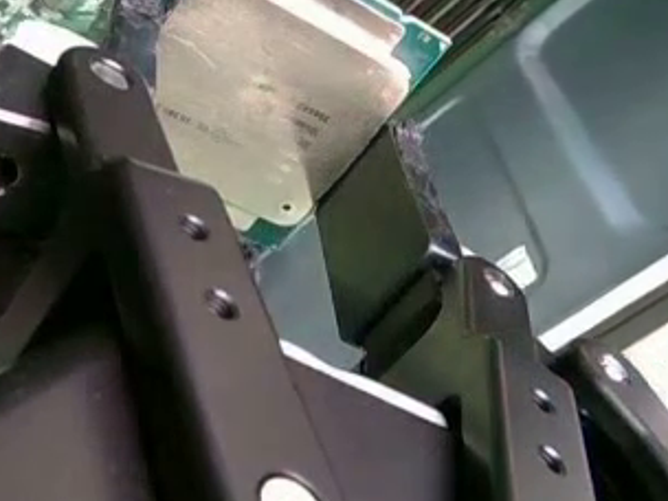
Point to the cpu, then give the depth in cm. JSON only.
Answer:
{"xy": [277, 86], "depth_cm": 14.6}

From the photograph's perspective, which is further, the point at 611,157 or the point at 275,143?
the point at 611,157

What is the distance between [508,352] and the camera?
107mm

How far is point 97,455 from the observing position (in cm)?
6.8

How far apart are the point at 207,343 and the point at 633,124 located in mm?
233

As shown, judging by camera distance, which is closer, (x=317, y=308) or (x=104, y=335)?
(x=104, y=335)

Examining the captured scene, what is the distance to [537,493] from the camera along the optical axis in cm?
8.8

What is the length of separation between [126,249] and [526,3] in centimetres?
28.8

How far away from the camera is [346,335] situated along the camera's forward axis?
0.14 m

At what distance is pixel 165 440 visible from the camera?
6.9cm

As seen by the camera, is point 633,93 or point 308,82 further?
point 633,93

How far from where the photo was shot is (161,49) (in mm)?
138

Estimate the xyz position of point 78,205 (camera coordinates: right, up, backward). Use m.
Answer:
(-0.028, 0.005, -0.093)

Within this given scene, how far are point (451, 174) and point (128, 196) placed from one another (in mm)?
252

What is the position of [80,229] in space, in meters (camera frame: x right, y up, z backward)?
(-0.027, 0.002, -0.091)

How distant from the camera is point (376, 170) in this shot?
0.15 metres

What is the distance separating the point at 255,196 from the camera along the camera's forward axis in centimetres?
16.1

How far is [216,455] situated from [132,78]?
2.47 inches
